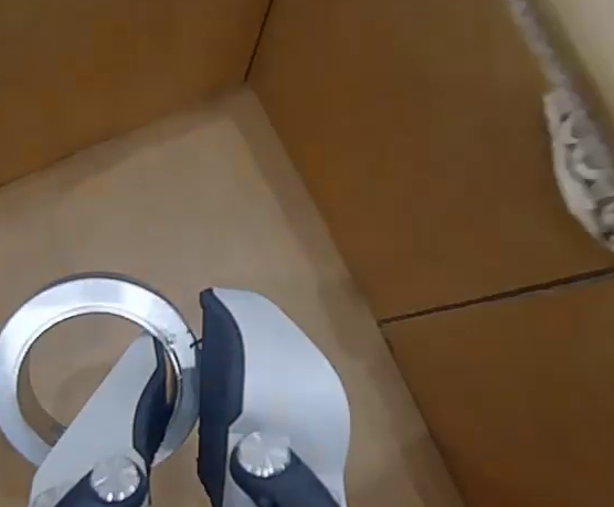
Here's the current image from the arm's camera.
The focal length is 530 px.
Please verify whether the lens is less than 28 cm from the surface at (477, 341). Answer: Yes.
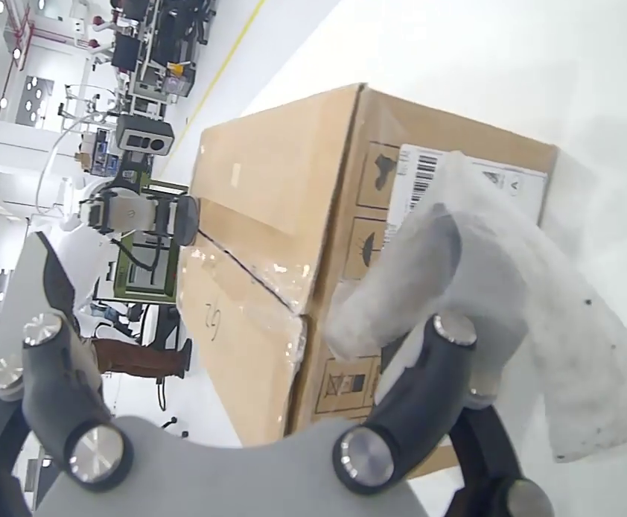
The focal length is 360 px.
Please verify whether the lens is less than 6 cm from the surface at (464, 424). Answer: No.
